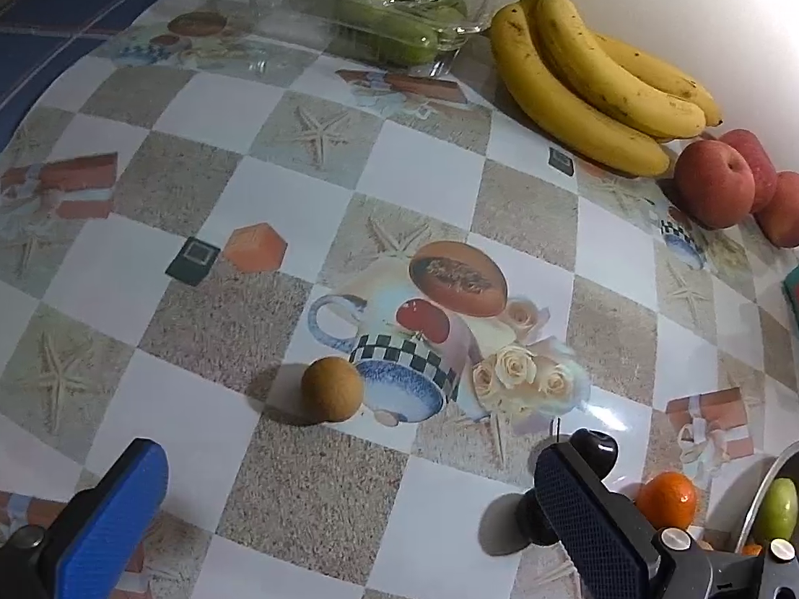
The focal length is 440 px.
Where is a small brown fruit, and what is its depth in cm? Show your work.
Pixel: (331, 390)
Edges: (332, 356), (332, 422)
Span in the image = 422 − 356 = 66 px
Physical span ≈ 2.7 cm
Depth = focal length × physical span / span in the image = 440 × 2.7 / 66 = 18.0 cm
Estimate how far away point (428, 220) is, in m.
0.235
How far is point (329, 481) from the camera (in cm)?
17.8
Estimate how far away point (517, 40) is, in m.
0.255
